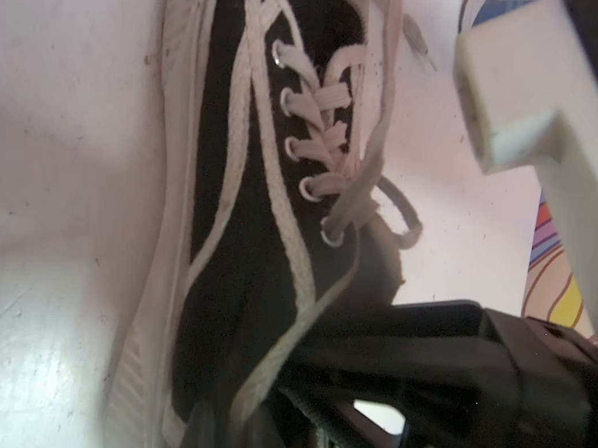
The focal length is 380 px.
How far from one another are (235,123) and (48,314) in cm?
8.6

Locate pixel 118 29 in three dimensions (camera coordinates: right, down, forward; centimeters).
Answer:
(-6.1, -6.1, 11.7)

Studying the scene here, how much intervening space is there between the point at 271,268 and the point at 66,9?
97 millimetres

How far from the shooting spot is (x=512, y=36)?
10.1 cm

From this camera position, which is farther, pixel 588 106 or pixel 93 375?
pixel 93 375

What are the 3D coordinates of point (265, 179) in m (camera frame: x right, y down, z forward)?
(-0.011, -0.013, 0.114)

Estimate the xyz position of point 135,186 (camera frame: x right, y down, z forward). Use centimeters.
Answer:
(-6.0, -1.3, 13.1)

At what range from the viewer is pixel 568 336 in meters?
0.135

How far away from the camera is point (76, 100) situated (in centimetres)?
11.1

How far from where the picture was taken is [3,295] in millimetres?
104

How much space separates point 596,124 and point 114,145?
0.426 ft

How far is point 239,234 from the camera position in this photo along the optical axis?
0.373 ft

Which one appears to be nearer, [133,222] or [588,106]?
[588,106]

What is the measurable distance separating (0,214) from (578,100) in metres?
0.151

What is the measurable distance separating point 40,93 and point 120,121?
0.026m

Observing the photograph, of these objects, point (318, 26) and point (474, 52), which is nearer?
point (474, 52)

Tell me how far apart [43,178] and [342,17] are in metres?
0.116

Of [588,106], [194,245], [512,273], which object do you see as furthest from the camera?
[512,273]

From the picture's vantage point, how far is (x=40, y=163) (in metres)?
0.106

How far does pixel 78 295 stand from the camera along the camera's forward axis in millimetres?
122

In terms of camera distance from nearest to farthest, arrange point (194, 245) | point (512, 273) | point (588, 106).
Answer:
point (588, 106) → point (194, 245) → point (512, 273)

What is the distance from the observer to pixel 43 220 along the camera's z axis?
0.109 metres

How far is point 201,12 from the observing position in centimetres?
11.4
